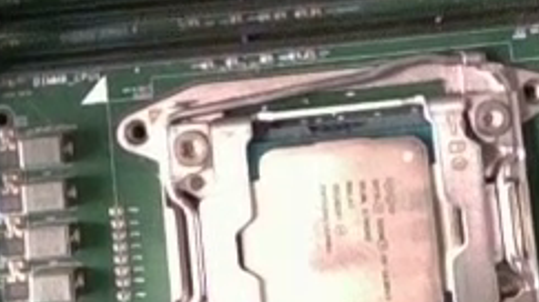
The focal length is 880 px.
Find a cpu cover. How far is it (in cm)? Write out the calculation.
Pixel: (196, 245)
Edges: (169, 252), (531, 214)
Apparent size = √((531 - 169)² + (252 - 214)²) = 364 px
True size ≈ 8.3 cm
Depth = focal length · true size / apparent size = 880 · 8.3 / 364 = 20.1 cm
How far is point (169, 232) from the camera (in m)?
0.20
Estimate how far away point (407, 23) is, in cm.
20.7
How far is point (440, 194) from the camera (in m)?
0.20
